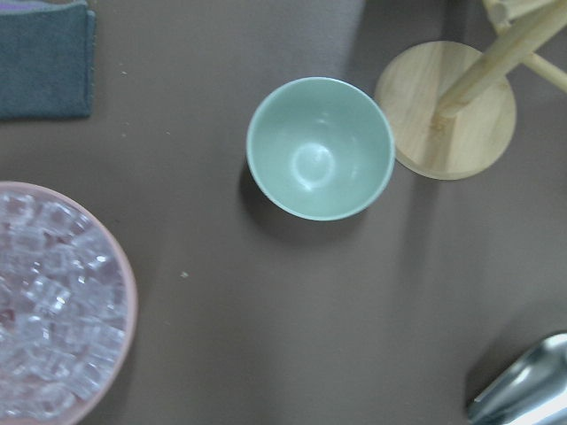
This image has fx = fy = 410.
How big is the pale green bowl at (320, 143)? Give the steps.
Actual size ≈ 13.4 cm
Opposite edges: (246, 148), (393, 148)
Apparent size = 393 − 246 = 147 px
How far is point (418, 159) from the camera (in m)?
0.422
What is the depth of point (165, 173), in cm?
42.2
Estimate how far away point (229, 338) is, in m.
0.402
